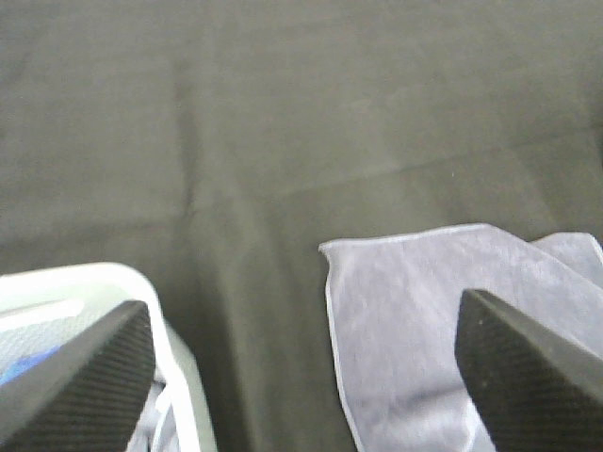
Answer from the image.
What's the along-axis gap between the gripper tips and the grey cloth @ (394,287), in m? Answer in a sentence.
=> In the gripper's forward direction, the gap from the tips to the grey cloth @ (394,287) measures 0.352 m.
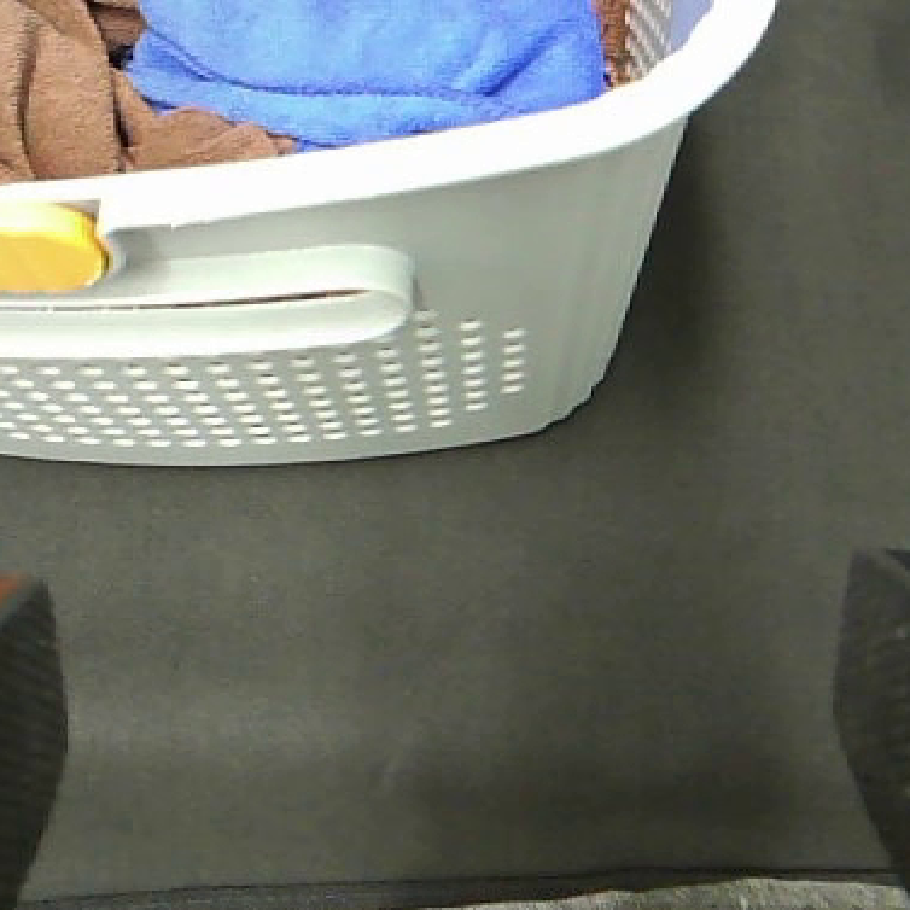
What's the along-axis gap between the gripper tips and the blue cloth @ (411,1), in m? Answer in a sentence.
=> In the gripper's forward direction, the gap from the tips to the blue cloth @ (411,1) measures 0.275 m.
